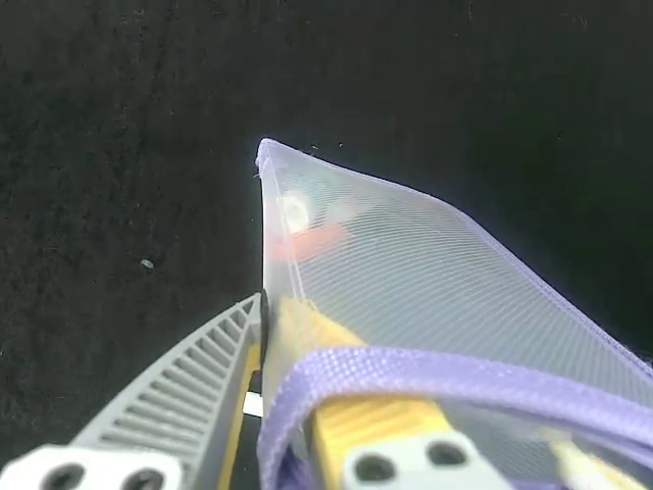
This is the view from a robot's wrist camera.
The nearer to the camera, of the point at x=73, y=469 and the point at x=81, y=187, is the point at x=73, y=469.
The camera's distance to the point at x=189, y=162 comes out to 27.9 centimeters.
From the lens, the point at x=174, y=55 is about 28.0 centimeters away.
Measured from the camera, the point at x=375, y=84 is 29.1 centimeters away.
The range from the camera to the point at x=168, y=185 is 27.8 centimeters.
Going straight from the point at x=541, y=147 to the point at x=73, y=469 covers 30.9 centimeters.
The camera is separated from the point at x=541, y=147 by 30.2 centimeters.
